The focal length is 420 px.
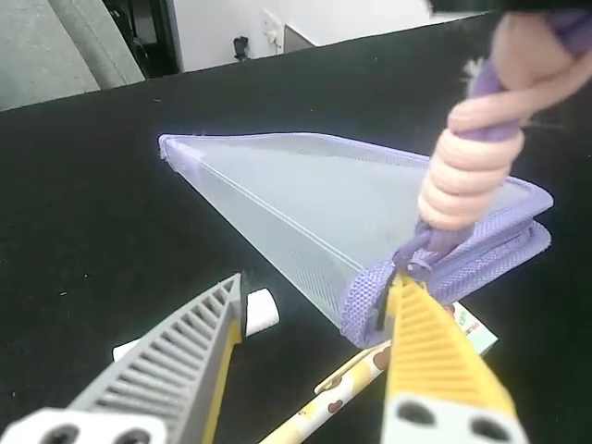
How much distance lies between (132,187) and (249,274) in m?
0.12

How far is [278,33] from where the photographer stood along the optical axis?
142.4 centimetres

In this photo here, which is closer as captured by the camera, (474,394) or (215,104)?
(474,394)

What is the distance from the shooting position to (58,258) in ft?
0.90

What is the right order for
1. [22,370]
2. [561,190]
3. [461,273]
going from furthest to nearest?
[561,190] → [22,370] → [461,273]

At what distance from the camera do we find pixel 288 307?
9.78 inches

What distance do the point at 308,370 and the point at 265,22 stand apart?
57.73 inches

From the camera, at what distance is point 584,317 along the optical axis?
0.24m

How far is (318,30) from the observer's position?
4.010 feet

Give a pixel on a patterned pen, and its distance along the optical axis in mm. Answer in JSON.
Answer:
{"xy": [333, 398], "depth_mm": 206}

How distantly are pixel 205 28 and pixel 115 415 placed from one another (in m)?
1.64

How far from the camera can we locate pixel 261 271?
0.27 meters

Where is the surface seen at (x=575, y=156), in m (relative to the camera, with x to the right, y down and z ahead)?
(0.242, -0.050, 0.352)

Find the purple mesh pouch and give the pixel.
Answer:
[324, 203]

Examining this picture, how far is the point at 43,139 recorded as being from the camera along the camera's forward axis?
1.206 feet

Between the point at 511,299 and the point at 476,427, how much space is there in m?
0.21

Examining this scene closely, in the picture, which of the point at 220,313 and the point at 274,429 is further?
the point at 274,429

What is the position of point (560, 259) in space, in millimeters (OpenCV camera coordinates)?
(179, 28, 275)

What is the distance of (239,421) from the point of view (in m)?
0.20
